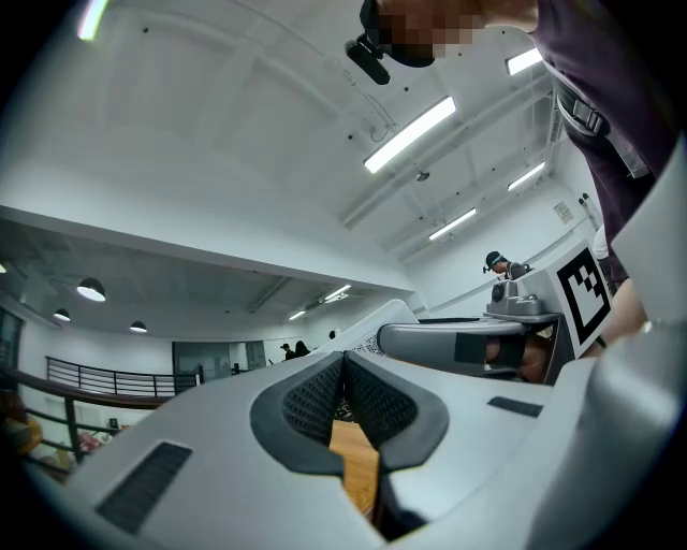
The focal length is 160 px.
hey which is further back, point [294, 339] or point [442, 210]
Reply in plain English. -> Point [294, 339].
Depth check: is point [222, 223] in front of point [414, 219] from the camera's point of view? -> yes
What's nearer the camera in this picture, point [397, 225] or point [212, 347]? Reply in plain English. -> Point [397, 225] is in front.
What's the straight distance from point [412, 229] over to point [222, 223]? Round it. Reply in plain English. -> Close to 4.5 meters.
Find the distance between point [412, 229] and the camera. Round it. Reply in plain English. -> About 4.5 meters from the camera.
